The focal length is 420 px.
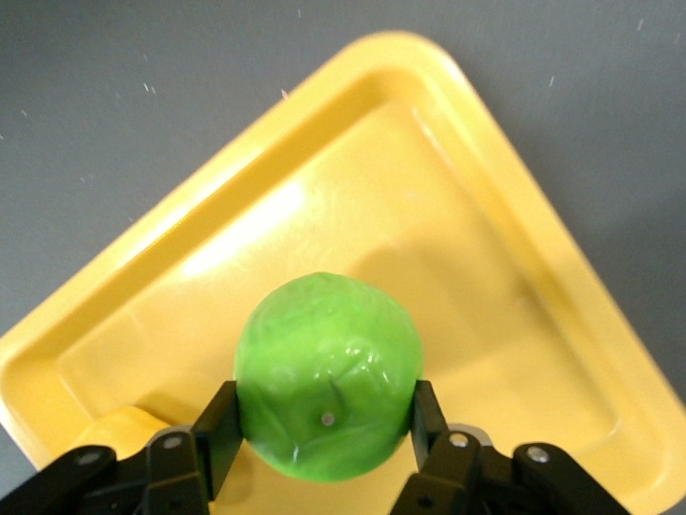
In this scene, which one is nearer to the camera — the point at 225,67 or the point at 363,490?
the point at 225,67

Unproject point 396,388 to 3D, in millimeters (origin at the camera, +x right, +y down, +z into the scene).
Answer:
(17, 43, 137)

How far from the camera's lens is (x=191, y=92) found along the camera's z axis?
227 millimetres

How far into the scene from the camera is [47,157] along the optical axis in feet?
0.810

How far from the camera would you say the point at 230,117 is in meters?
0.226

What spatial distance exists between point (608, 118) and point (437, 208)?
91mm

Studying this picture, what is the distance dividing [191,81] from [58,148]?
3.71 inches

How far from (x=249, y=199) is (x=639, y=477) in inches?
9.40

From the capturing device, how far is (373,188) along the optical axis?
0.715 ft

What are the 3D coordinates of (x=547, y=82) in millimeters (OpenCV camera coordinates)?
(98, -86, 199)

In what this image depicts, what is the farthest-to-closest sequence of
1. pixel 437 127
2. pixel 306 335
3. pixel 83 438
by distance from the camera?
pixel 83 438 → pixel 437 127 → pixel 306 335

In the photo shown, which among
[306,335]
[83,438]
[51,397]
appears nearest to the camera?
[306,335]

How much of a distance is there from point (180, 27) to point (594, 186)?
0.231 meters

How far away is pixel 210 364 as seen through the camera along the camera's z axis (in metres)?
0.252

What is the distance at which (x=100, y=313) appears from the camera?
0.248 m

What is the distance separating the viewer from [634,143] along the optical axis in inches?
7.82

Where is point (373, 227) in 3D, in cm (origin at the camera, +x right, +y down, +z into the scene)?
(1.5, -1.7, 22.2)

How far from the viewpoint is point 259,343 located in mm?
139

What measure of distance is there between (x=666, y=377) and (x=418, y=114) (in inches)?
7.39

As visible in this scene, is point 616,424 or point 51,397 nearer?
point 616,424

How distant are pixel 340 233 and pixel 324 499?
16.6 cm

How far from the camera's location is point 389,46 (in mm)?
182

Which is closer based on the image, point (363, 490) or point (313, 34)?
point (313, 34)
